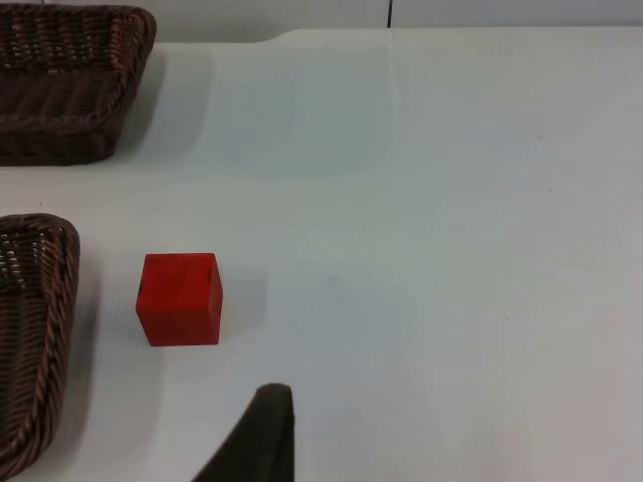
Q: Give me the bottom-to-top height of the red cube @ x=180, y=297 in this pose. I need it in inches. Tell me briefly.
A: Its top is 2.1 inches up.
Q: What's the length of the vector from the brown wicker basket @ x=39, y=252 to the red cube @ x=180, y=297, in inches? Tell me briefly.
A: It's about 4.7 inches.
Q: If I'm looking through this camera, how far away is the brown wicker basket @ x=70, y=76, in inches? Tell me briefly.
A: 25.2 inches, roughly.
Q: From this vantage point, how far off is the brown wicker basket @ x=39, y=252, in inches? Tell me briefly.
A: Approximately 17.5 inches.
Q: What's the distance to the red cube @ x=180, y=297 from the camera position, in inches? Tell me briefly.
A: Somewhere near 16.1 inches.
